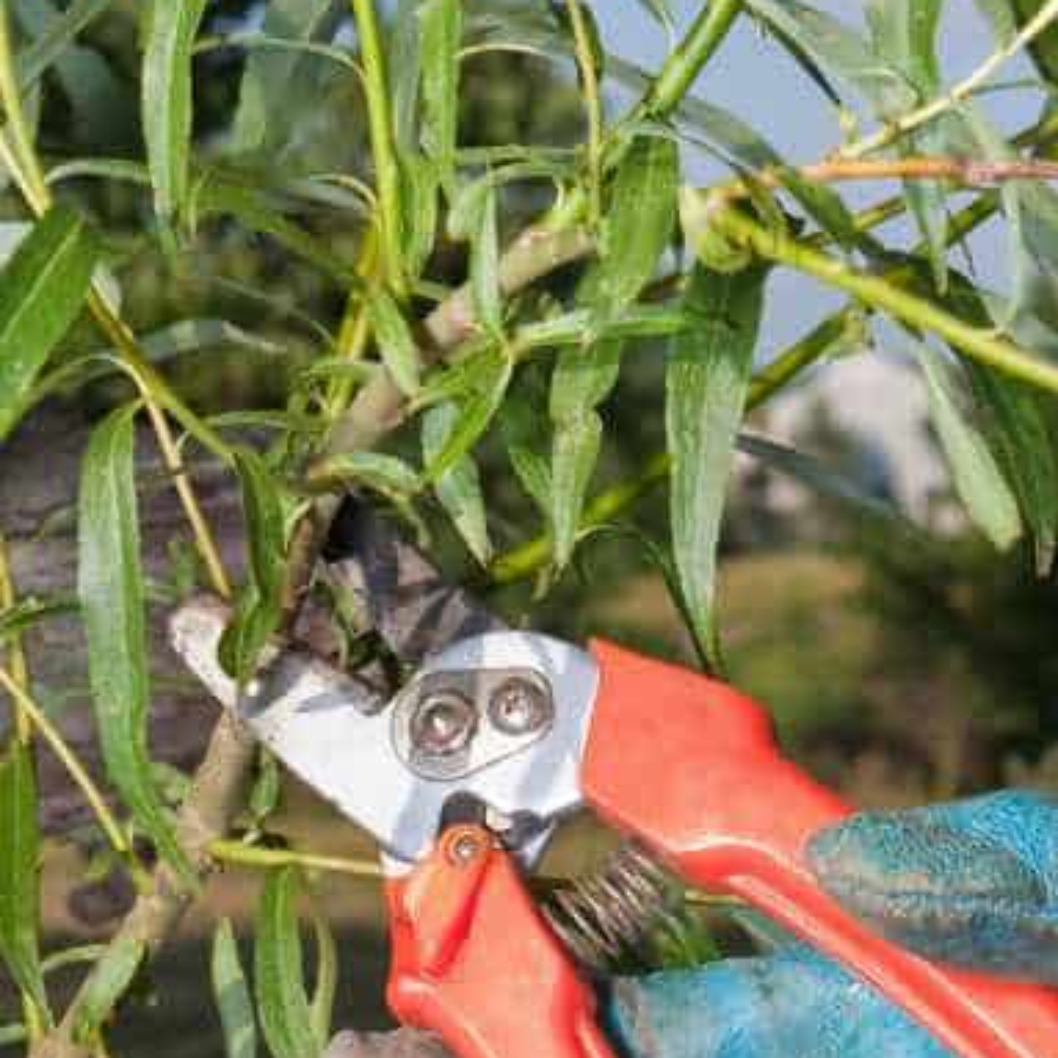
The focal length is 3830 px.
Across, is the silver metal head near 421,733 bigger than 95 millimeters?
No
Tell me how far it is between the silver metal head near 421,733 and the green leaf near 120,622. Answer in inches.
Approx. 3.8 inches
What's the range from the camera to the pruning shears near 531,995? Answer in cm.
Approx. 66.3 centimeters
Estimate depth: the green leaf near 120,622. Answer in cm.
Approx. 61.5 centimeters
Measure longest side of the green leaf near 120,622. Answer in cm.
Approx. 7.3 centimeters
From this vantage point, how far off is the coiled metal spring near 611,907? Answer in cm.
Approx. 69.8 centimeters
